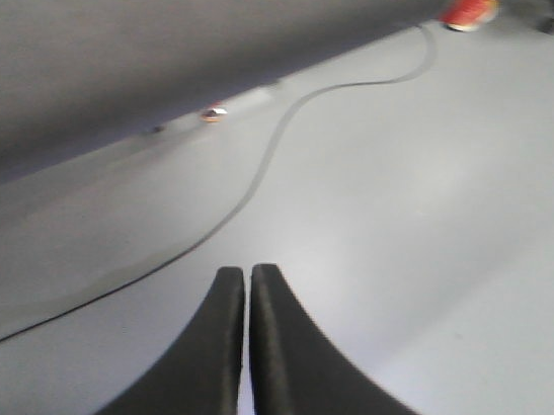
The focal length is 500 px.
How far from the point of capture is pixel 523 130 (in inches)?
72.40

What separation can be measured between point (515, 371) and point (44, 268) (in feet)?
3.861

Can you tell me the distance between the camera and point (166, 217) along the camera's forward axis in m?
1.379

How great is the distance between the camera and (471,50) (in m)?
2.097

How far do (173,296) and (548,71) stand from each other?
1767mm

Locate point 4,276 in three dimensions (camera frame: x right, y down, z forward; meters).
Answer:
(-0.663, 0.169, 1.206)

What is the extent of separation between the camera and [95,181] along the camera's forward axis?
55.57 inches

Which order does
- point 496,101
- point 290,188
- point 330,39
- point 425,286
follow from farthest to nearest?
point 496,101
point 290,188
point 425,286
point 330,39

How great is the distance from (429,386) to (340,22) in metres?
0.909

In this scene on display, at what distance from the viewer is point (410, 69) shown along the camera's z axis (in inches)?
77.56

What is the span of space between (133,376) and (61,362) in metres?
0.162

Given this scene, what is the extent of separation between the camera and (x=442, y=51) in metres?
2.073

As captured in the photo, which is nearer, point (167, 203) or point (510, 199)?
point (167, 203)

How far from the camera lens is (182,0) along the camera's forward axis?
604mm

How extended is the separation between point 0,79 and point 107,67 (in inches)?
4.10

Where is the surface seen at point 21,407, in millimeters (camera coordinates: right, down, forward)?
(-530, 415, 1048)

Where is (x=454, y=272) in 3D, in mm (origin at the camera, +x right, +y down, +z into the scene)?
(482, 177, 1421)

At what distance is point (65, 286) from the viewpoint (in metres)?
1.216

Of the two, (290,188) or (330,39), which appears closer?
(330,39)

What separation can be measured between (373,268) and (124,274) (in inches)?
25.89

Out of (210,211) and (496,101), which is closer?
(210,211)

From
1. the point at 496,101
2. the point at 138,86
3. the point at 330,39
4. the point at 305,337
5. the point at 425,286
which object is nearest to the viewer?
the point at 305,337

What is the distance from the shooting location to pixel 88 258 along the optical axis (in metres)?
1.270
